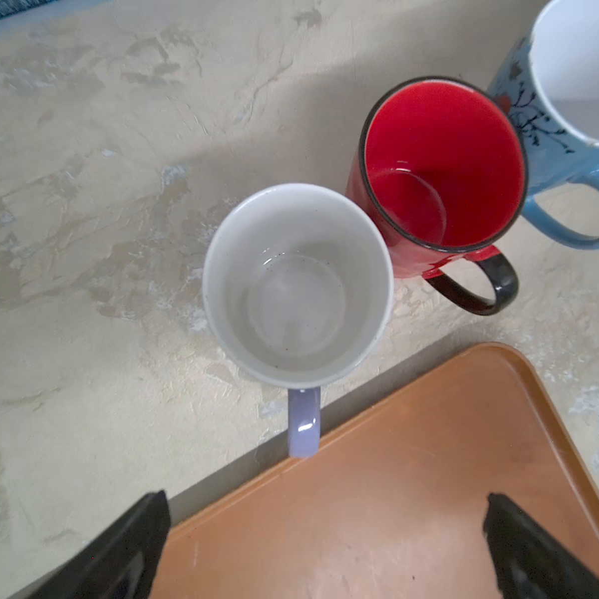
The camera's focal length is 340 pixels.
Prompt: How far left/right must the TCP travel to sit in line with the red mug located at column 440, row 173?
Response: 3.2 inches right.

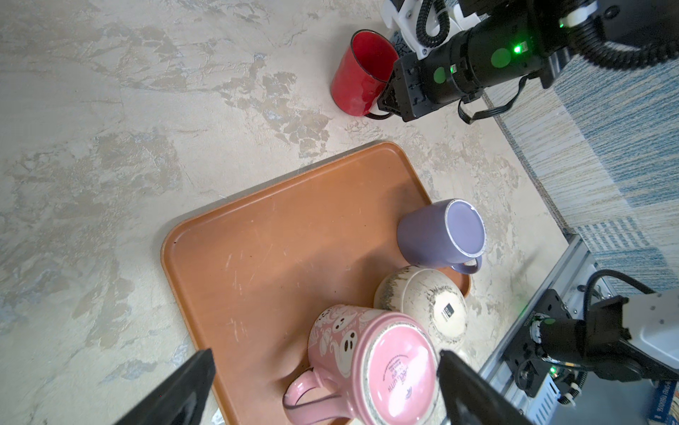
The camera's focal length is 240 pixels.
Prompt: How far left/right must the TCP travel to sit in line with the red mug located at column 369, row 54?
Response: 3.0 inches right.

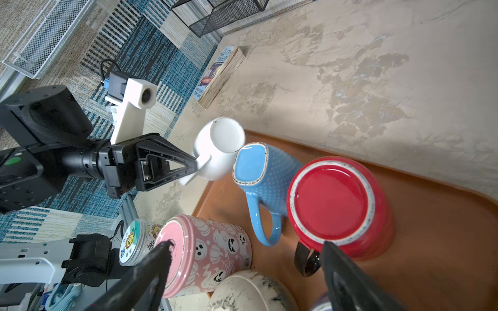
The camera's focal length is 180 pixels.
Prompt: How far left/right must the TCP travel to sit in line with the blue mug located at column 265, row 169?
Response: 0.9 inches right.

